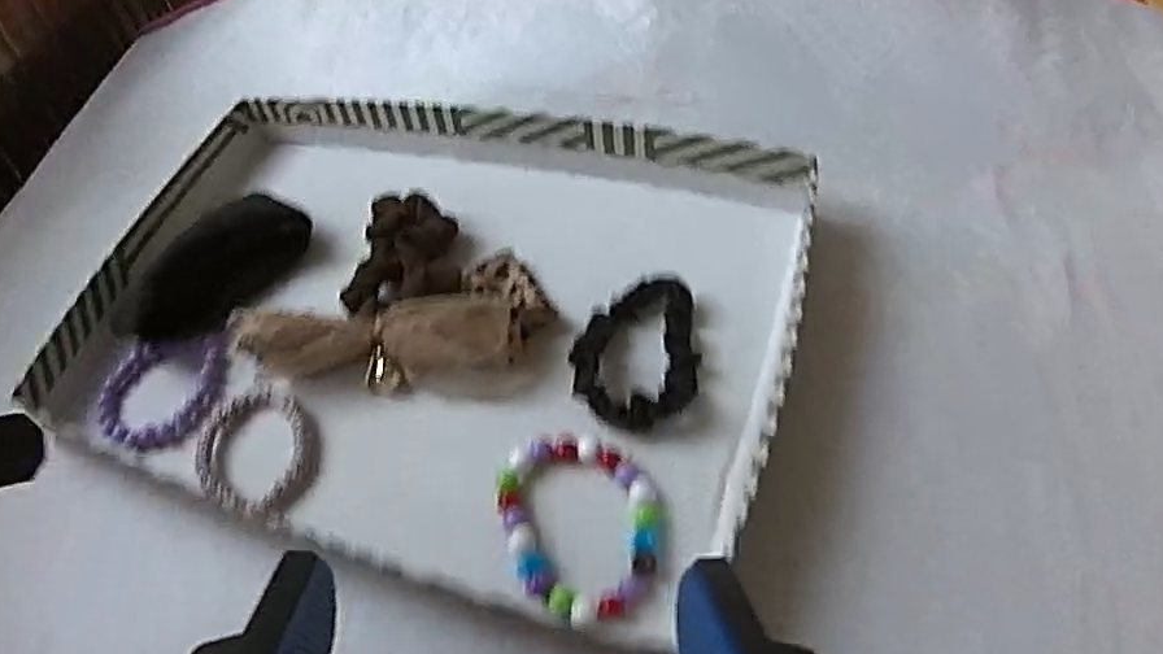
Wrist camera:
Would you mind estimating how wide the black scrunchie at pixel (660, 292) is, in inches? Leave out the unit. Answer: 2.0
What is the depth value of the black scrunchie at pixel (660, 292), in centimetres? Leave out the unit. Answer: 32.9
